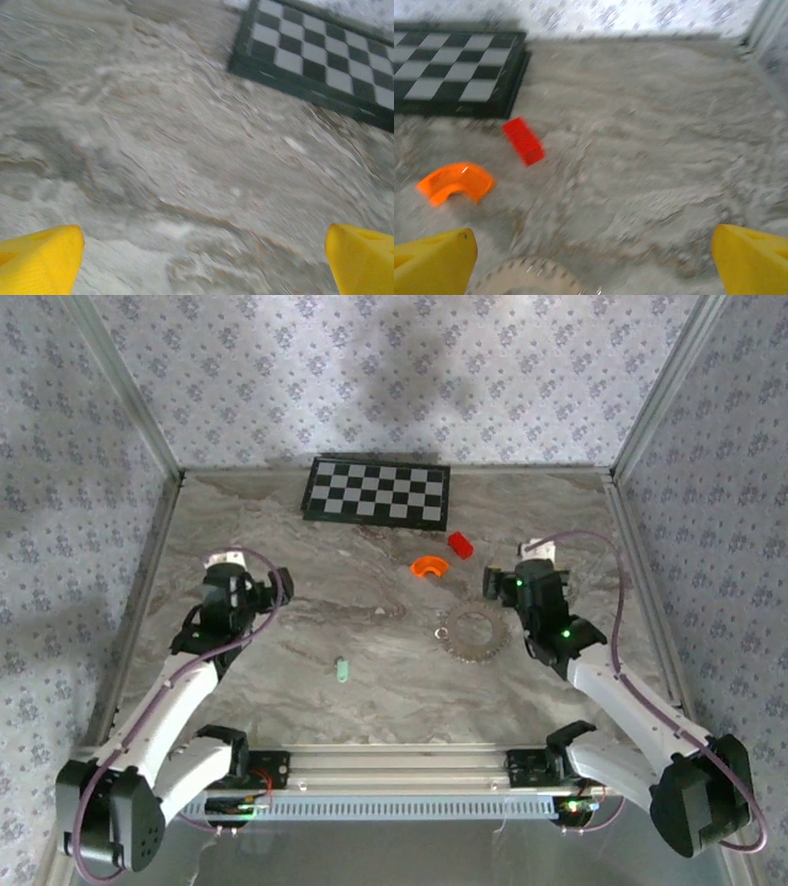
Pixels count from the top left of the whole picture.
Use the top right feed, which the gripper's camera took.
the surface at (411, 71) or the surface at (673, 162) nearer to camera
The surface at (673, 162) is in front.
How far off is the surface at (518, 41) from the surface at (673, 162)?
Around 324 mm.
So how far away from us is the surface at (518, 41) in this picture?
Its depth is about 412 mm.
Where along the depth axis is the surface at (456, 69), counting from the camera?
Somewhere near 370 mm.
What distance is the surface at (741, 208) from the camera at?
281 mm.
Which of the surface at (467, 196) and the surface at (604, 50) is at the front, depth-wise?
That would be the surface at (467, 196).
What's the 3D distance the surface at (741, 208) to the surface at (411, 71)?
Looks like 499 mm.
